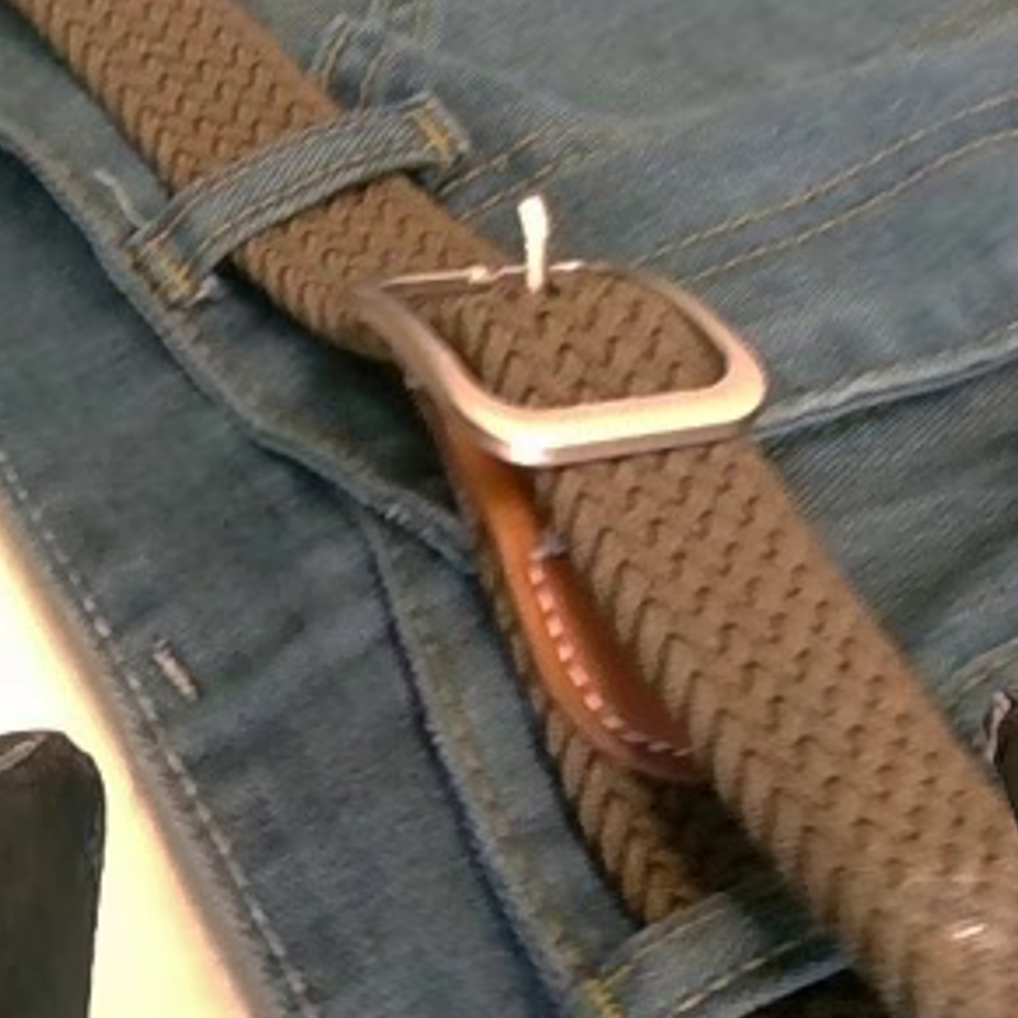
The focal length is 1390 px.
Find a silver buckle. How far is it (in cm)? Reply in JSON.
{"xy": [536, 439], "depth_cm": 15.0}
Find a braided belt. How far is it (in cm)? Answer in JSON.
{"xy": [694, 641], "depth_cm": 13.8}
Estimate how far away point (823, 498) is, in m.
0.175
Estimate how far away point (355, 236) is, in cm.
19.0
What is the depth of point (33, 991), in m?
0.082
